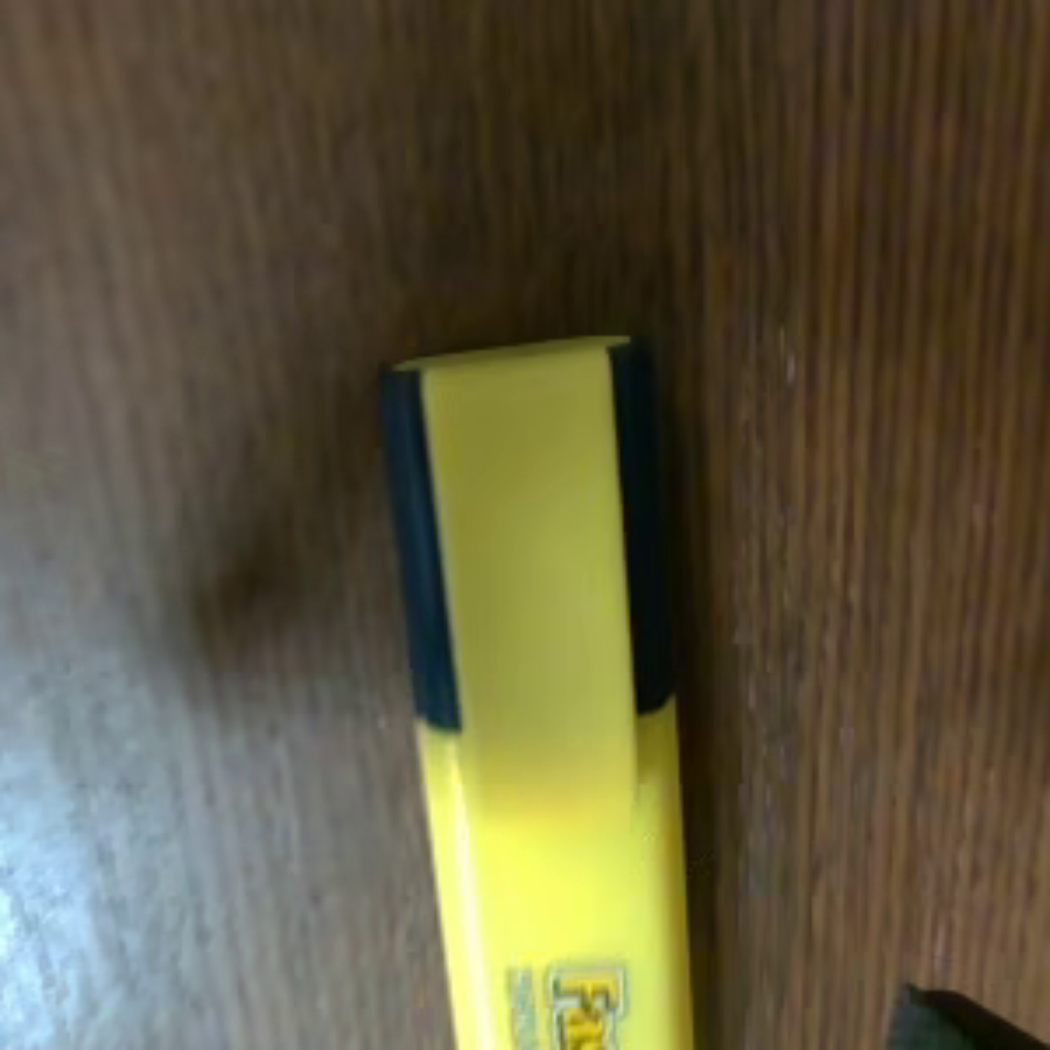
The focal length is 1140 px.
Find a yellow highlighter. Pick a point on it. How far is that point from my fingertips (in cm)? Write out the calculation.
Where the fingertips would meet: pixel (393, 1042), depth: about 9.5 cm
Yellow highlighter: pixel (554, 841), depth: about 11.0 cm
Ahead = object depth - fingertip depth = 11.0 - 9.5 = 1.5 cm
Right of the fingertips: about 1.6 cm
Down from the fingertips: about -1.4 cm
Total distance = sqrt(ahead^2 + right^2 + down^2) = sqrt(1.5^2 + 1.6^2 + (-1.4)^2) = 2.6 cm
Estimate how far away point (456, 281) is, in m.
0.108
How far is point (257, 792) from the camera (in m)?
0.128
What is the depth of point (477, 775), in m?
0.108
